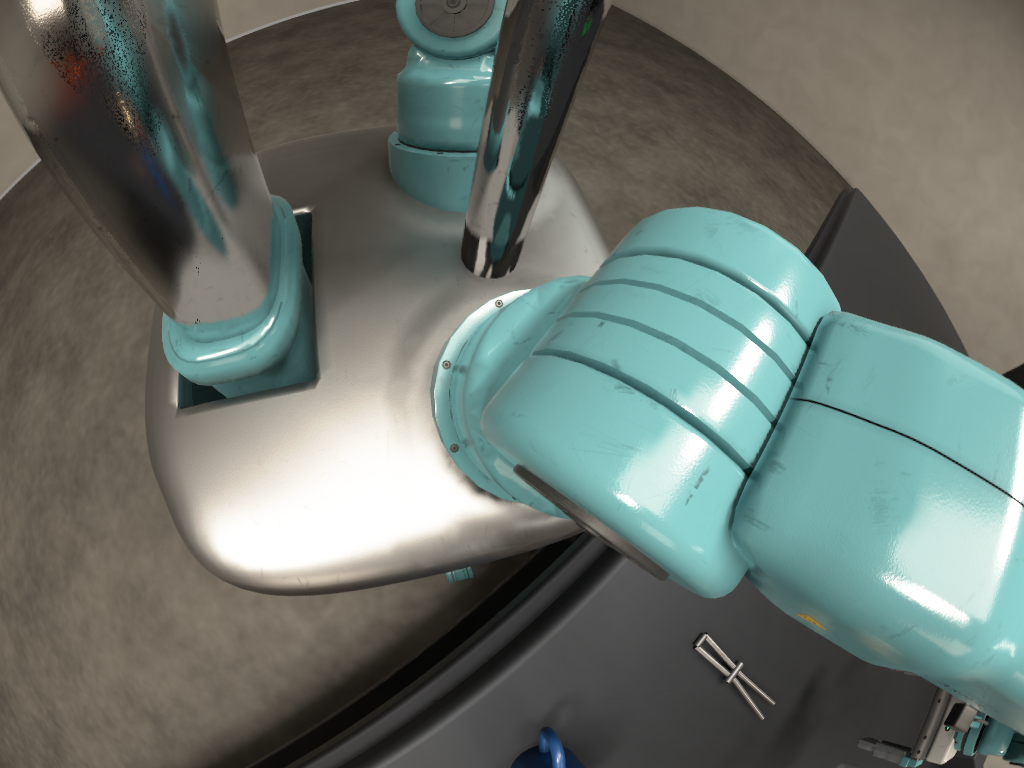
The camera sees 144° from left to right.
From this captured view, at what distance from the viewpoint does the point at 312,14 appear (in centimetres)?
221.1

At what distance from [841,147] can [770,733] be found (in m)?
4.86

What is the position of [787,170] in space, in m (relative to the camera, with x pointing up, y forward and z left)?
(1.748, 2.475, -2.256)

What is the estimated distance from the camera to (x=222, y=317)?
214 millimetres

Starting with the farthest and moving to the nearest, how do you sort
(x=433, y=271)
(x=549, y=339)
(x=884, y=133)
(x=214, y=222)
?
1. (x=884, y=133)
2. (x=433, y=271)
3. (x=214, y=222)
4. (x=549, y=339)

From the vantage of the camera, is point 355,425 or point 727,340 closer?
point 727,340

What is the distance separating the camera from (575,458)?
9.3 centimetres

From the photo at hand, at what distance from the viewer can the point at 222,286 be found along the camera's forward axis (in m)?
0.19

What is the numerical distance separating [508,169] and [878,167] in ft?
15.81

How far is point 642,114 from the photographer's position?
86.82 inches

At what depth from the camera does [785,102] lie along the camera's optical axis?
288.4cm

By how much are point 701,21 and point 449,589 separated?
5.44 metres

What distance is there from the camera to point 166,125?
9.9 centimetres

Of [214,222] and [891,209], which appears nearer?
[214,222]

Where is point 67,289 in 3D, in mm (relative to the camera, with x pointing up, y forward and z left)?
(456, 1070, 2143)

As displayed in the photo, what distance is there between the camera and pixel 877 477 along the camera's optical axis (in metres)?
0.06

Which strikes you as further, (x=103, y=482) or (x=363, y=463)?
(x=103, y=482)

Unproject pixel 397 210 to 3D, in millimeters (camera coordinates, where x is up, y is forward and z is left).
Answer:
(164, 351, 108)

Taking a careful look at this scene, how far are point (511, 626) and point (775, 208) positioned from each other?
2.89m

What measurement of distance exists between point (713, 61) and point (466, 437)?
5210 mm

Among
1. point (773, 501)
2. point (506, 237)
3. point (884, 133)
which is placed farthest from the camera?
point (884, 133)

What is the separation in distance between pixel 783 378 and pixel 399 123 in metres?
0.39

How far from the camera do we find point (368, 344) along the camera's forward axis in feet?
0.99
